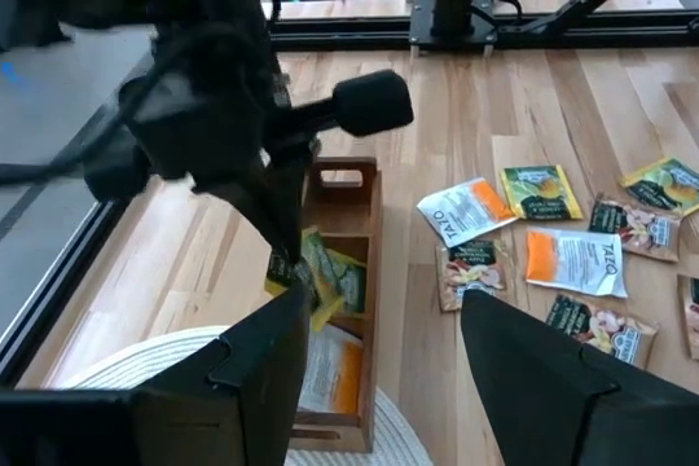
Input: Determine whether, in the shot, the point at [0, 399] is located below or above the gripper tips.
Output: Below.
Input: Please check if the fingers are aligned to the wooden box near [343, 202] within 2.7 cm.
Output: nope
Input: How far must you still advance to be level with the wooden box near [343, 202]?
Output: Approximately 0.327 m.
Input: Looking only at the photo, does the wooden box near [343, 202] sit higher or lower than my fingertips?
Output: Higher.
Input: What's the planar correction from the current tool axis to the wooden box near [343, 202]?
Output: Left 0.024 m, down 0.061 m.
